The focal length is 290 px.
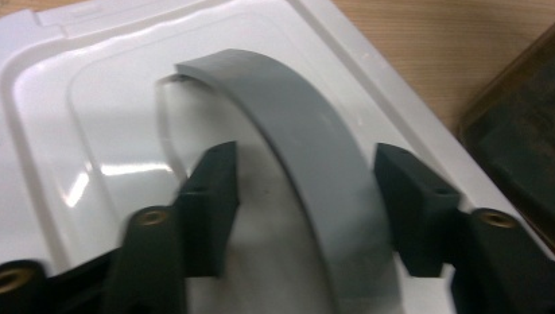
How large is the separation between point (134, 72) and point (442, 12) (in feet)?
0.601

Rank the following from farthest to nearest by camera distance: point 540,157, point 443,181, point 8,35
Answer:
point 8,35 → point 540,157 → point 443,181

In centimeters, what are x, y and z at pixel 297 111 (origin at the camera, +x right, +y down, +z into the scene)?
(0.5, -1.3, 8.2)

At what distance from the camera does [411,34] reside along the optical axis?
169 millimetres

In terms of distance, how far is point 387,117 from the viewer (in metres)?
0.140

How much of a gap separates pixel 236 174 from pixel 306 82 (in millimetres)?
36

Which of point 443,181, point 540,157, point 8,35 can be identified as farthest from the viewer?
point 8,35

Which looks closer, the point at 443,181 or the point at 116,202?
the point at 443,181

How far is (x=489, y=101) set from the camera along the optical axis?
0.409 ft

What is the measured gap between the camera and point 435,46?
0.168 meters

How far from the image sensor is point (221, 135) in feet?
0.420

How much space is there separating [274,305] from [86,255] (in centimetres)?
6.9

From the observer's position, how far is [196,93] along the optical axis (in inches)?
5.30

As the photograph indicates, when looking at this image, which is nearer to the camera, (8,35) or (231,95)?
(231,95)

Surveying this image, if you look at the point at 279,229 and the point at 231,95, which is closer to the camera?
the point at 231,95

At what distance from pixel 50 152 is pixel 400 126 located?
0.493ft

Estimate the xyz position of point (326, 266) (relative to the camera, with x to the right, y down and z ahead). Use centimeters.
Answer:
(1.2, 2.7, 7.3)

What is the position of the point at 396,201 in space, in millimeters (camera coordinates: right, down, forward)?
(34, 13, 82)

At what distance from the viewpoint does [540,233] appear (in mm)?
123

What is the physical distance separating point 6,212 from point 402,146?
161mm

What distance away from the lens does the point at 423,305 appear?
0.108 meters

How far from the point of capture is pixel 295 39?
0.509ft

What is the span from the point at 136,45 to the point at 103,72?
0.068 ft
